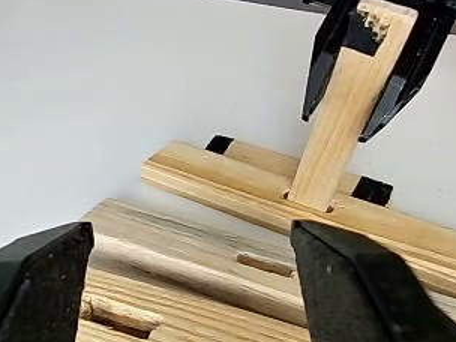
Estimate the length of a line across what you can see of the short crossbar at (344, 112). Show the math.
Real size ≈ 11.7 cm
Edges: (305, 205), (391, 4)
Size in the image = √((391 − 305)² + (205 − 4)²) = 219 px
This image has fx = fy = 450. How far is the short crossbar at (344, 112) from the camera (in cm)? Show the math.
Depth = focal length × real size ÷ size in the image = 450 × 11.7 ÷ 219 = 24.0 cm
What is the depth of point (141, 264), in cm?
24.1
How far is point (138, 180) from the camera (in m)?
0.331
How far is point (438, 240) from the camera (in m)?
0.262
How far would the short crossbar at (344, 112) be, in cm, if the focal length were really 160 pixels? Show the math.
Depth = focal length × real size ÷ size in the image = 160 × 11.7 ÷ 219 = 8.5 cm
